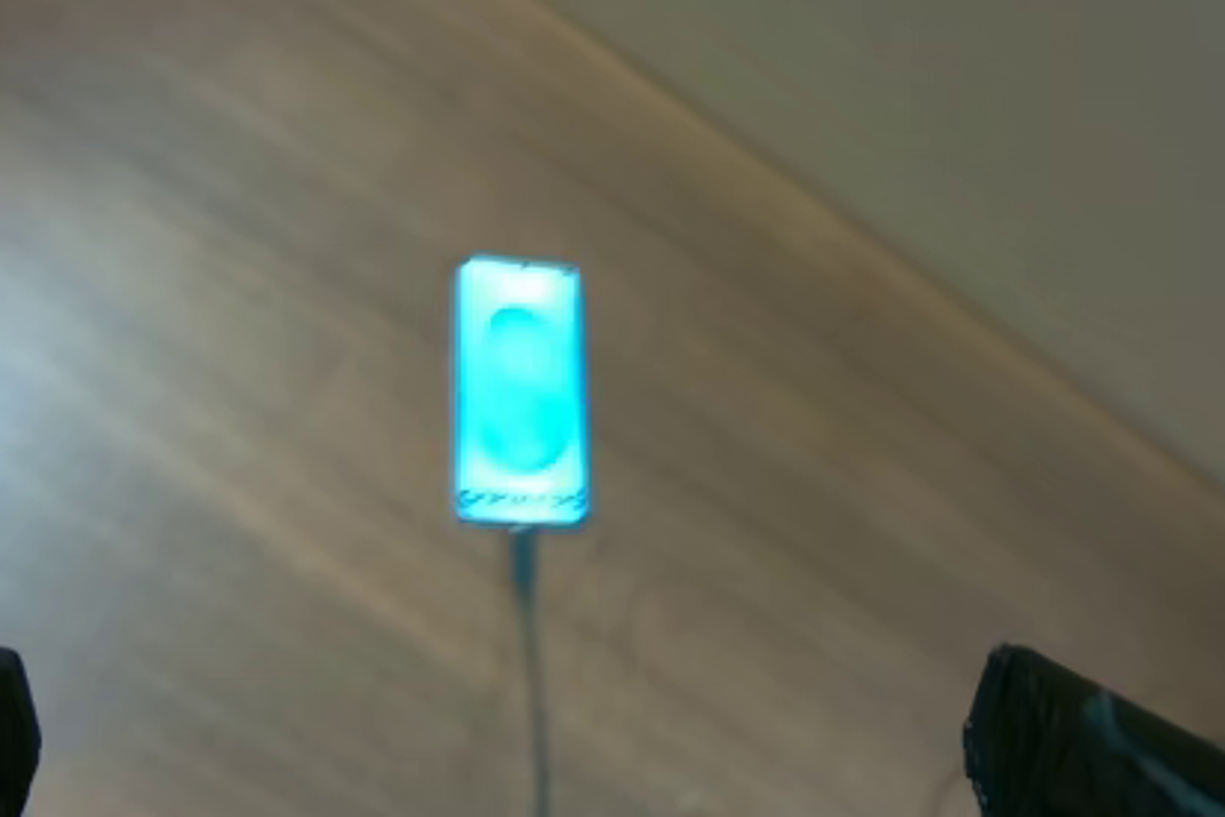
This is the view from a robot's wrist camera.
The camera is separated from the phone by 525 millimetres.
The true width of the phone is 73 millimetres.
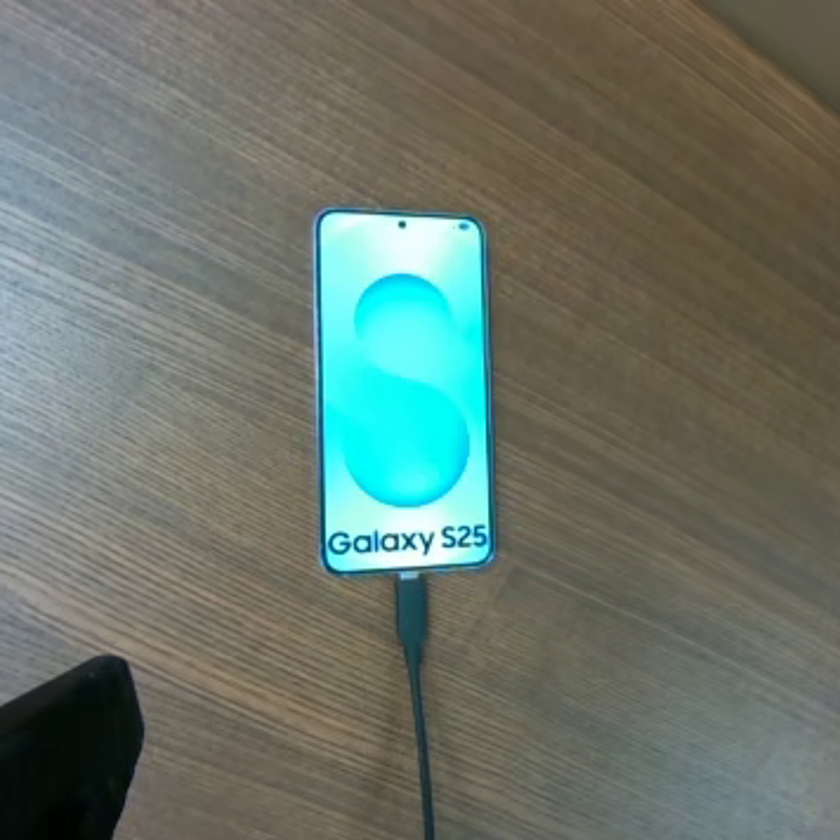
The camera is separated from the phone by 320 millimetres.
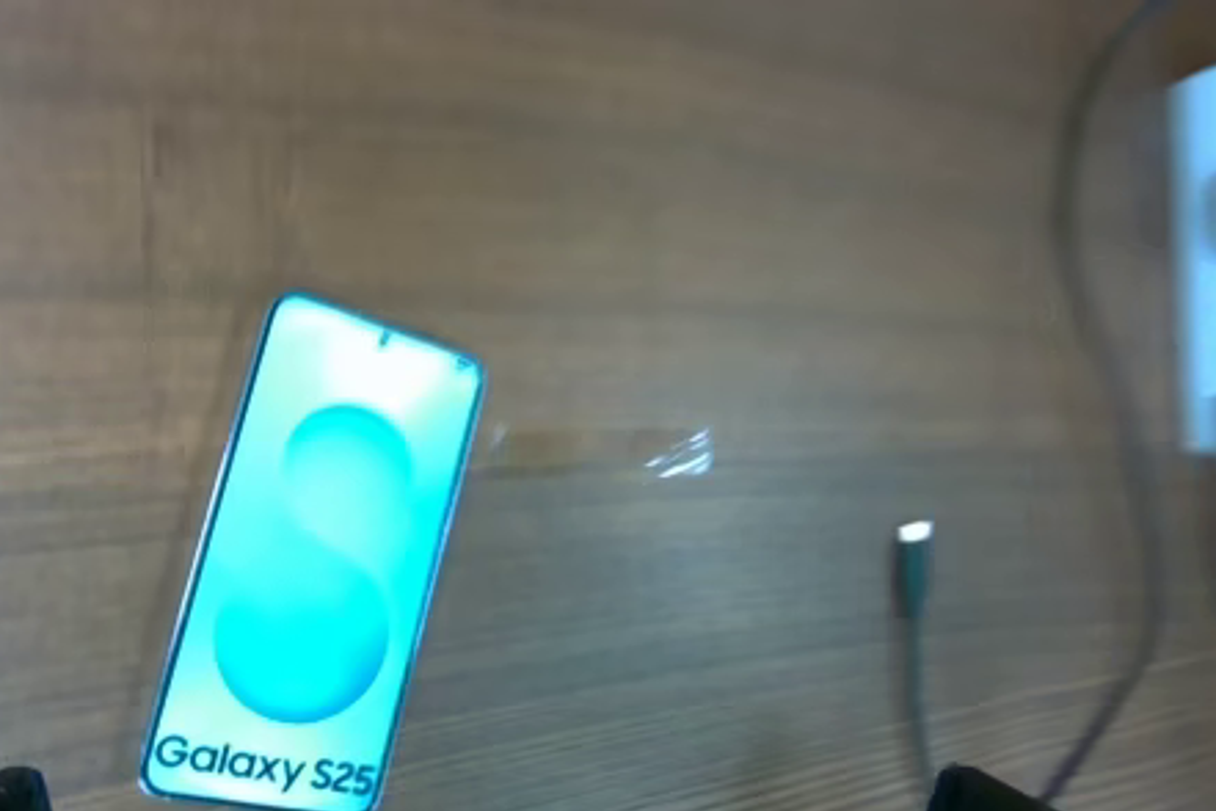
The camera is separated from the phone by 261 millimetres.
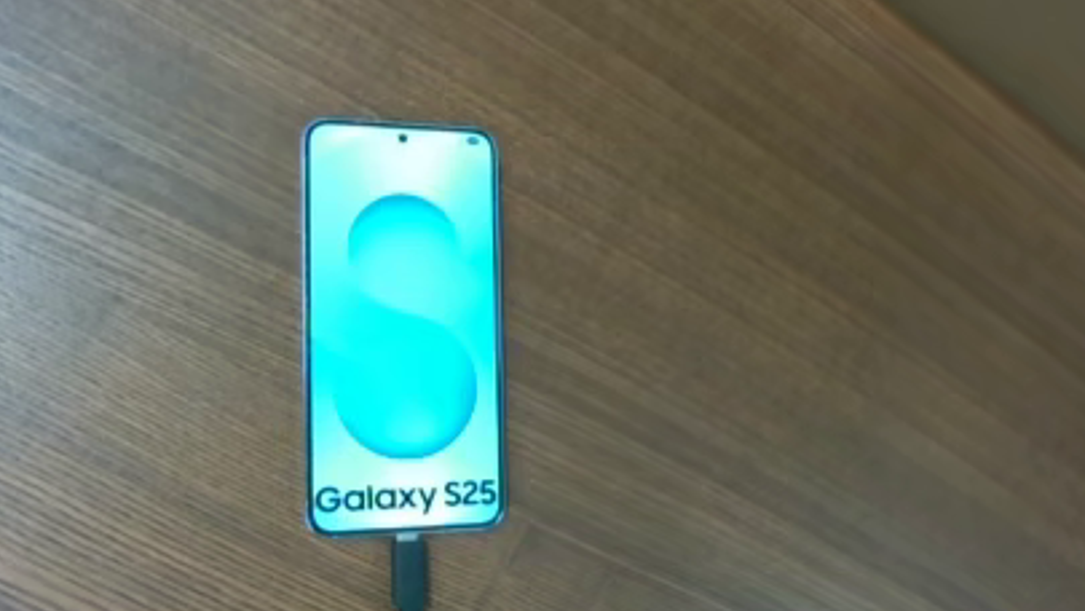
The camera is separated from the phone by 321 millimetres.
